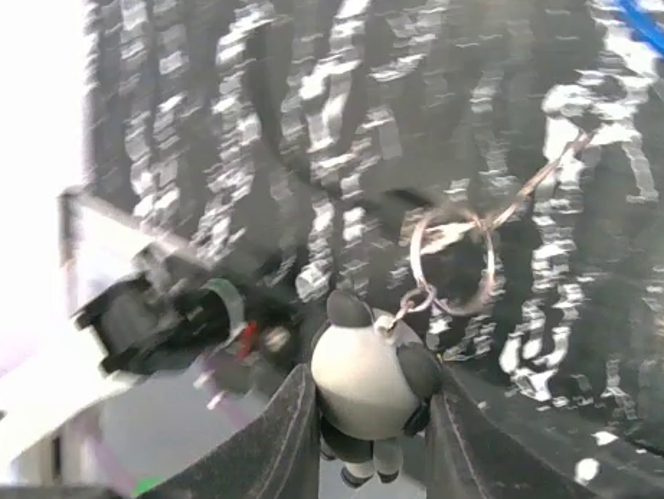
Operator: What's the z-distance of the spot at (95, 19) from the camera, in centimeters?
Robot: about 72.6 cm
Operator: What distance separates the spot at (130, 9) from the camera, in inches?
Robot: about 26.8 in
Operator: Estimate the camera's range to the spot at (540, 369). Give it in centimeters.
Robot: about 43.5 cm
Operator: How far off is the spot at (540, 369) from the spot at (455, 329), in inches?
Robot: about 2.9 in
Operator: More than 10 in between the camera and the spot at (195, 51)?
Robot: yes
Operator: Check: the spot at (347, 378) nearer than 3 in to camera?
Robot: no
